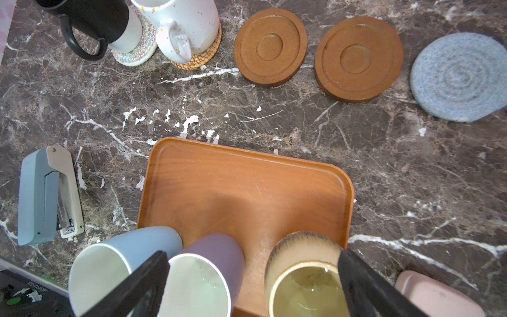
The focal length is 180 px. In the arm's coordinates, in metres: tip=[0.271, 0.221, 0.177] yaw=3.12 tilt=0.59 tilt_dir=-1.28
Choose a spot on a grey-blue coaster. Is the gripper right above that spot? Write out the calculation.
Grey-blue coaster: at (458, 74)
Where the gripper would land: (273, 206)
Error right in the picture ≈ 0.230 m
Error up in the picture ≈ 0.157 m
Picture right, in the arm's axes = (cos(yaw), sin(yaw)) = (cos(3.12), sin(3.12)) = (-1.000, 0.022)
Picture up, in the arm's axes = (-sin(yaw), cos(yaw)) = (-0.022, -1.000)
Move = error right × picture right + error up × picture up = 0.230 × (-1.000, 0.022) + 0.157 × (-0.022, -1.000) = (-0.233, -0.152) m
Target = tip + move = (0.271, 0.221) + (-0.233, -0.152) = (0.038, 0.069) m
Distance to move = √((-0.233)² + (-0.152)²) = 0.278 m
Lined up (within 0.02 m)? 0.278 ≥ 0.02, so no
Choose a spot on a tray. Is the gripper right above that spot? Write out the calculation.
Tray: at (250, 195)
Where the gripper would land: (273, 206)
Error right in the picture ≈ -0.033 m
Error up in the picture ≈ 0.014 m
Picture right, in the arm's axes = (cos(yaw), sin(yaw)) = (cos(3.12), sin(3.12)) = (-1.000, 0.022)
Picture up, in the arm's axes = (-sin(yaw), cos(yaw)) = (-0.022, -1.000)
Move = error right × picture right + error up × picture up = -0.033 × (-1.000, 0.022) + 0.014 × (-0.022, -1.000) = (0.033, -0.015) m
Target = tip + move = (0.271, 0.221) + (0.033, -0.015) = (0.304, 0.206) m
Distance to move = √(0.033² + (-0.015)²) = 0.036 m
Lined up (within 0.02 m)? 0.036 ≥ 0.02, so no
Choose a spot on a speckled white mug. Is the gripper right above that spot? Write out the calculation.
Speckled white mug: at (183, 21)
Where the gripper would land: (273, 206)
Error right in the picture ≈ -0.102 m
Error up in the picture ≈ 0.220 m
Picture right, in the arm's axes = (cos(yaw), sin(yaw)) = (cos(3.12), sin(3.12)) = (-1.000, 0.022)
Picture up, in the arm's axes = (-sin(yaw), cos(yaw)) = (-0.022, -1.000)
Move = error right × picture right + error up × picture up = -0.102 × (-1.000, 0.022) + 0.220 × (-0.022, -1.000) = (0.097, -0.222) m
Target = tip + move = (0.271, 0.221) + (0.097, -0.222) = (0.368, -0.001) m
Distance to move = √(0.097² + (-0.222)²) = 0.242 m
Lined up (within 0.02 m)? 0.242 ≥ 0.02, so no
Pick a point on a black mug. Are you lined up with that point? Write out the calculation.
Black mug: at (99, 18)
Where the gripper would land: (273, 206)
Error right in the picture ≈ -0.235 m
Error up in the picture ≈ 0.250 m
Picture right, in the arm's axes = (cos(yaw), sin(yaw)) = (cos(3.12), sin(3.12)) = (-1.000, 0.022)
Picture up, in the arm's axes = (-sin(yaw), cos(yaw)) = (-0.022, -1.000)
Move = error right × picture right + error up × picture up = -0.235 × (-1.000, 0.022) + 0.250 × (-0.022, -1.000) = (0.229, -0.255) m
Target = tip + move = (0.271, 0.221) + (0.229, -0.255) = (0.500, -0.034) m
Distance to move = √(0.229² + (-0.255)²) = 0.343 m
Lined up (within 0.02 m)? 0.343 ≥ 0.02, so no
